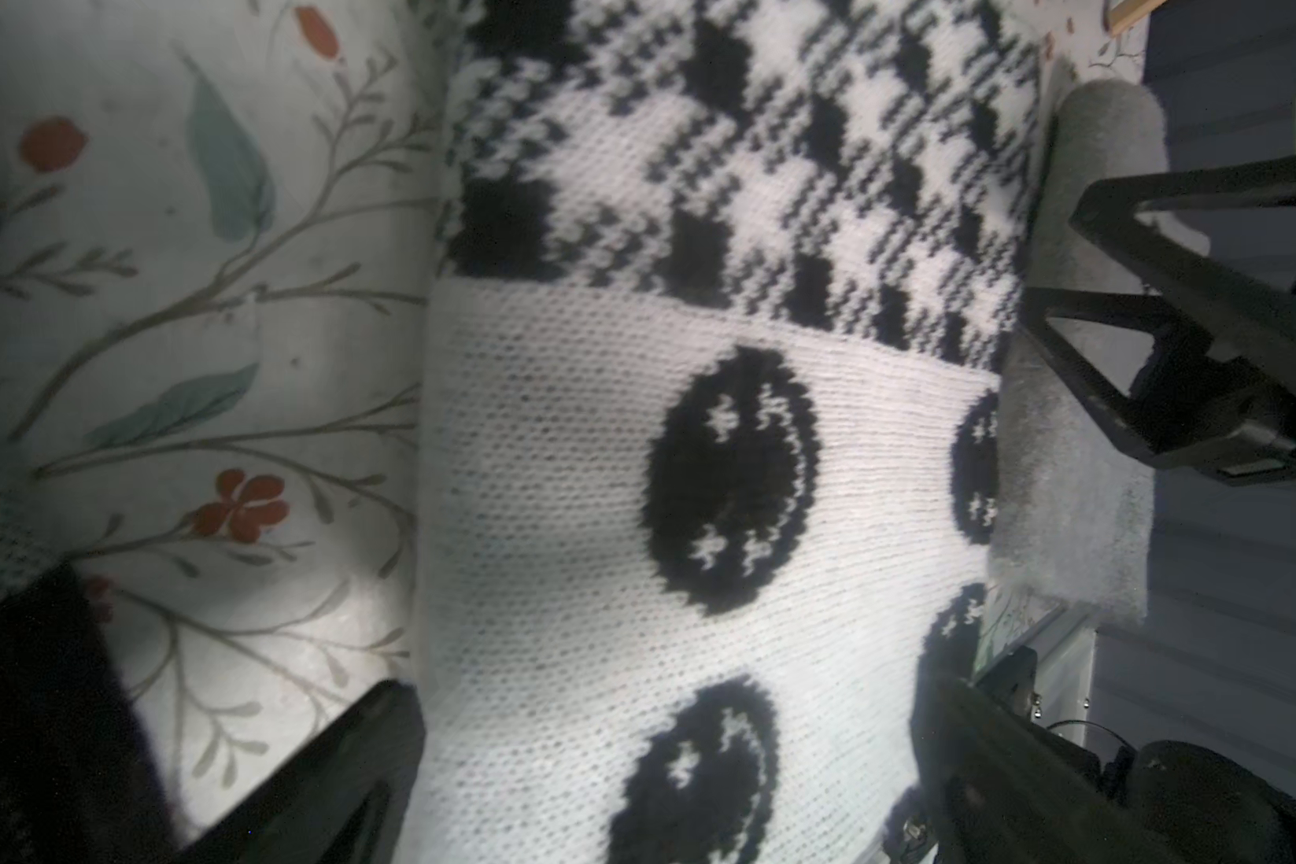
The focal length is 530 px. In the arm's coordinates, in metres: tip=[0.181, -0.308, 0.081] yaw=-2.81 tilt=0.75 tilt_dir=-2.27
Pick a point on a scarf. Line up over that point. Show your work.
Scarf: at (601, 466)
Where the gripper would land: (596, 648)
Error right in the picture: about 0.001 m
Error up in the picture: about 0.038 m
Picture right, in the arm's axes = (cos(yaw), sin(yaw)) = (cos(-2.81), sin(-2.81)) = (-0.946, -0.326)
Picture up, in the arm's axes = (-sin(yaw), cos(yaw)) = (0.326, -0.946)
Move = error right * picture right + error up * picture up = 0.001 * (-0.946, -0.326) + 0.038 * (0.326, -0.946) = (0.011, -0.036) m
New position = tip + move = (0.181, -0.308) + (0.011, -0.036) = (0.192, -0.344) m
Distance to move = sqrt(0.011^2 + (-0.036)^2) = 0.038 m
Lined up before moving (within 0.02 m)? 0.038 >= 0.02, so no
